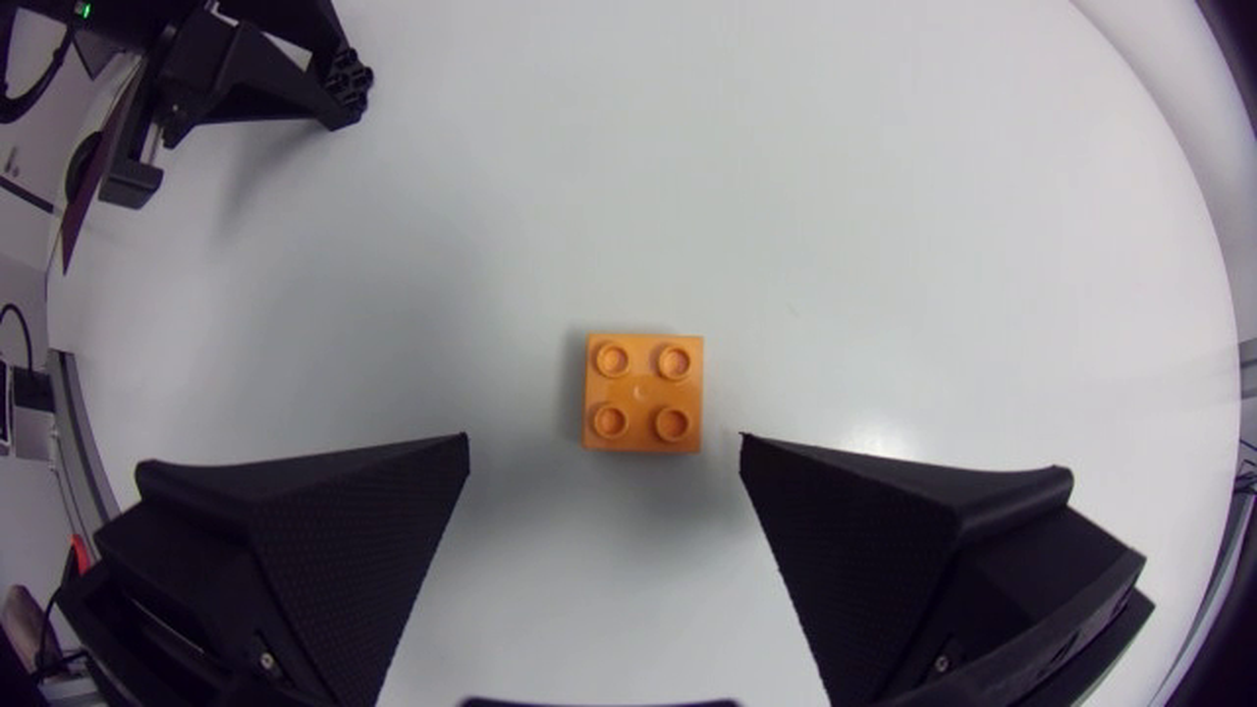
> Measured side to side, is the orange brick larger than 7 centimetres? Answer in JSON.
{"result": false}
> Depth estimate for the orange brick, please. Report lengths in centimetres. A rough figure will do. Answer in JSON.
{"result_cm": 12}
